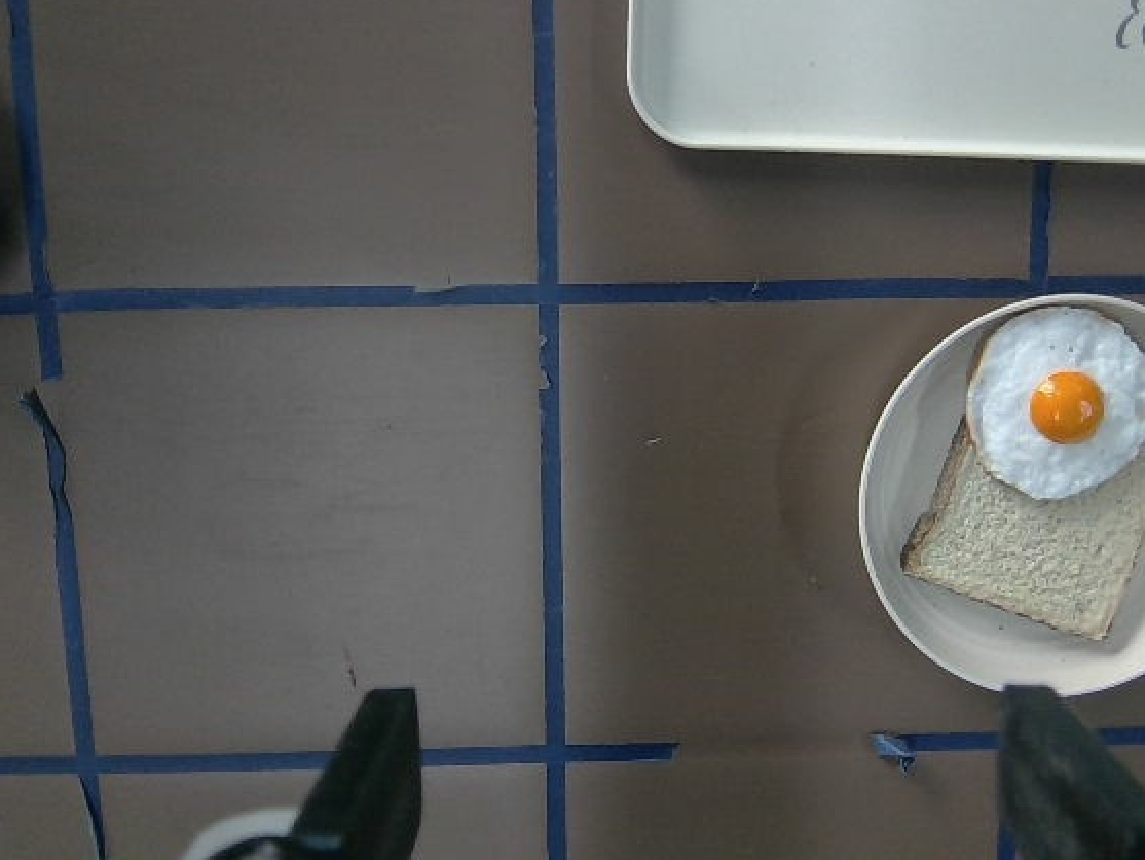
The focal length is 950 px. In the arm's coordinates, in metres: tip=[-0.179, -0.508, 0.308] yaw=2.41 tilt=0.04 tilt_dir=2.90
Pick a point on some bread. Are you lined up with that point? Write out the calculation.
Bread: pixel (1043, 560)
Going straight down, the gripper lands at: (632, 428)
Gap right in the image ≈ 0.200 m
Gap up in the image ≈ -0.067 m
Image right, in the arm's axes = (cos(yaw), sin(yaw)) = (cos(2.41), sin(2.41)) = (-0.744, 0.668)
Image up, in the arm's axes = (-sin(yaw), cos(yaw)) = (-0.668, -0.744)
Move = gap right · image right + gap up · image up = 0.200 · (-0.744, 0.668) + (-0.067) · (-0.668, -0.744) = (-0.104, 0.183) m
Target = tip + move = (-0.179, -0.508) + (-0.104, 0.183) = (-0.283, -0.325) m
Distance to move = √((-0.104)² + 0.183²) = 0.210 m
Lined up (within 0.02 m)? 0.210 ≥ 0.02, so no
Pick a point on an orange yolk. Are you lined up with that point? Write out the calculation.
Orange yolk: pixel (1065, 402)
Going straight down, the gripper lands at: (632, 428)
Gap right in the image ≈ 0.198 m
Gap up in the image ≈ 0.014 m
Image right, in the arm's axes = (cos(yaw), sin(yaw)) = (cos(2.41), sin(2.41)) = (-0.744, 0.668)
Image up, in the arm's axes = (-sin(yaw), cos(yaw)) = (-0.668, -0.744)
Move = gap right · image right + gap up · image up = 0.198 · (-0.744, 0.668) + 0.014 · (-0.668, -0.744) = (-0.157, 0.122) m
Target = tip + move = (-0.179, -0.508) + (-0.157, 0.122) = (-0.336, -0.386) m
Distance to move = √((-0.157)² + 0.122²) = 0.199 m
Lined up (within 0.02 m)? 0.199 ≥ 0.02, so no
